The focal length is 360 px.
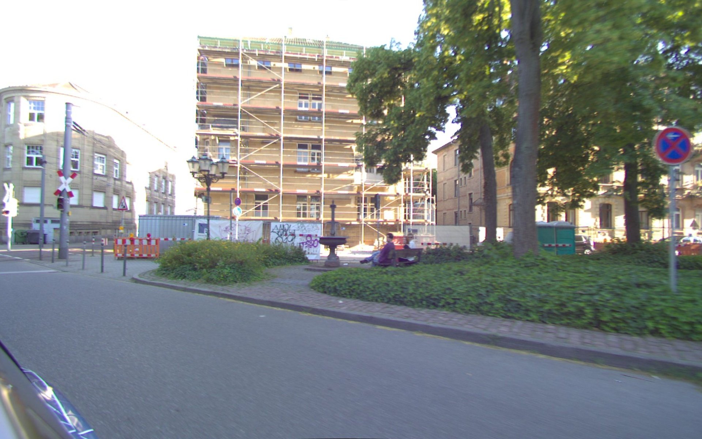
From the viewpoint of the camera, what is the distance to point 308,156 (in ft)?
94.6

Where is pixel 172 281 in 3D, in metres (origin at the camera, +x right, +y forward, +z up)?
(-4.72, 9.96, -1.68)

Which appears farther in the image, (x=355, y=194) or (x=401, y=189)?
(x=401, y=189)

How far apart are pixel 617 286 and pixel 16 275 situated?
16.6 meters

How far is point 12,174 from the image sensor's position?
1480 inches

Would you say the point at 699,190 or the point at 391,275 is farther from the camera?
the point at 699,190

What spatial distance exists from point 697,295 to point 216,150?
27.1 m

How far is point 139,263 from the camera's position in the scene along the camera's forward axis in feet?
55.6

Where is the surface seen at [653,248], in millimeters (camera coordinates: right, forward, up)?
(12166, 14426, -1152)

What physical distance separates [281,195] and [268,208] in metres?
5.74

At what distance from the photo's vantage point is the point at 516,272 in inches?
282

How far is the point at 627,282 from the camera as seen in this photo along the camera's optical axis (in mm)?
5890

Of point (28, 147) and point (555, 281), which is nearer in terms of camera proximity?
point (555, 281)

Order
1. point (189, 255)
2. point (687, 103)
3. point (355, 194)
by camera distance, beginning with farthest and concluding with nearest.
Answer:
1. point (355, 194)
2. point (189, 255)
3. point (687, 103)

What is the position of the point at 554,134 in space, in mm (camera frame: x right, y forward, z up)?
(10656, 18607, 4129)

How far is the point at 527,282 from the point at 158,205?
2464 inches

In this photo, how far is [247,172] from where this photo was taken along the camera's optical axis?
2782cm

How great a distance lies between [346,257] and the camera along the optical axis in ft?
81.7

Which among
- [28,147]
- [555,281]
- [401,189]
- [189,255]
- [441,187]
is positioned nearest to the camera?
[555,281]

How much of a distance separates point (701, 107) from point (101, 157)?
5010 centimetres

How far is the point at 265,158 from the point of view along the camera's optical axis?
28.2 metres

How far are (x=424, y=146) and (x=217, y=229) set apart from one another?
10.5m

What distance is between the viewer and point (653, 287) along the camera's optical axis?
5853mm
